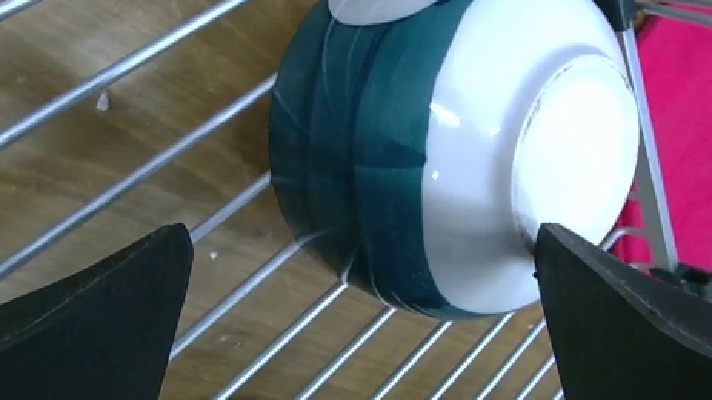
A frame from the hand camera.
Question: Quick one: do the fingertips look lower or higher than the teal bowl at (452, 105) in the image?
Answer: lower

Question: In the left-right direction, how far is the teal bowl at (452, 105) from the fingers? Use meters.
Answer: right by 0.022 m

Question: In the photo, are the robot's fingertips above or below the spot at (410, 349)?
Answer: above

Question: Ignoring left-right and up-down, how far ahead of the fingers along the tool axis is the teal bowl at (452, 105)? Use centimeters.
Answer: 1.6 cm

